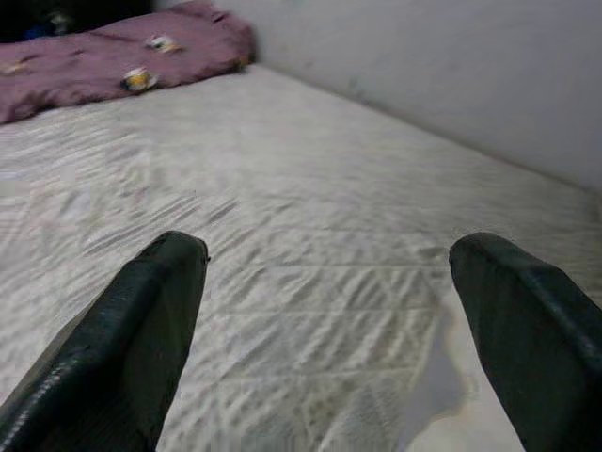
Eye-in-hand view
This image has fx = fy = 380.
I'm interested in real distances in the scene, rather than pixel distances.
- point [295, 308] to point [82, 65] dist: 97.4 cm.
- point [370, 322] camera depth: 56.0 cm.
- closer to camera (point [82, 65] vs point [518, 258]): Point [518, 258].
